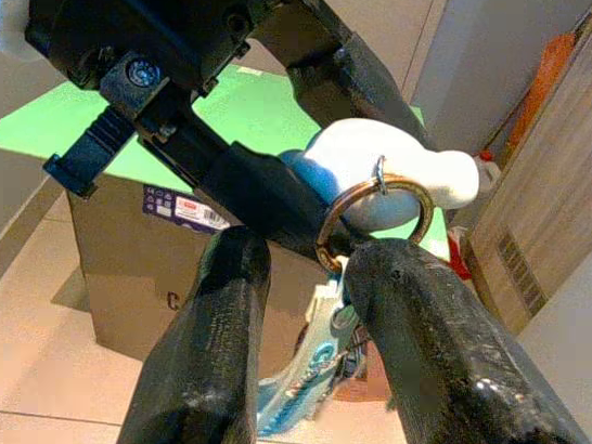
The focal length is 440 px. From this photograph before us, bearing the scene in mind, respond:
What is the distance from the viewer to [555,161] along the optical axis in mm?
975

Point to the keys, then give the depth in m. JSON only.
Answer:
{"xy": [313, 367], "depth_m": 0.109}

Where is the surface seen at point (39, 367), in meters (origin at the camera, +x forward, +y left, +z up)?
(0.937, 0.564, -0.320)

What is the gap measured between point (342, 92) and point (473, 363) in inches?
3.53

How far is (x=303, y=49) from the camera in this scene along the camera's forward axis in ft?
0.425

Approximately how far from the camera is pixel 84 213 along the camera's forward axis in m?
0.756

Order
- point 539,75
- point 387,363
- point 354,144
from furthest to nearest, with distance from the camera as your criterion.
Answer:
1. point 539,75
2. point 354,144
3. point 387,363

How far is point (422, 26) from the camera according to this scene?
120.2 cm

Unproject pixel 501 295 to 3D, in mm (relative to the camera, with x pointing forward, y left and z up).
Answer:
(1100, -507, -181)

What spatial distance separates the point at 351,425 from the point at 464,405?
0.974 metres

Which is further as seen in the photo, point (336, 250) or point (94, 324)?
point (94, 324)

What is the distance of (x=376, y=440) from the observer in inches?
36.29

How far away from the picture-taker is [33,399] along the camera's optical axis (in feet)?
2.913

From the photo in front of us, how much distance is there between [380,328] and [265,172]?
0.045 m

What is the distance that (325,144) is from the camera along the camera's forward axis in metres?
0.105

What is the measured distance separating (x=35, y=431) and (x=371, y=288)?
100.6cm

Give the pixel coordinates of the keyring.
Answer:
(373, 222)

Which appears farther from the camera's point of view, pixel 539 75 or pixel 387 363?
pixel 539 75

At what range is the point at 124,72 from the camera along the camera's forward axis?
0.291 feet
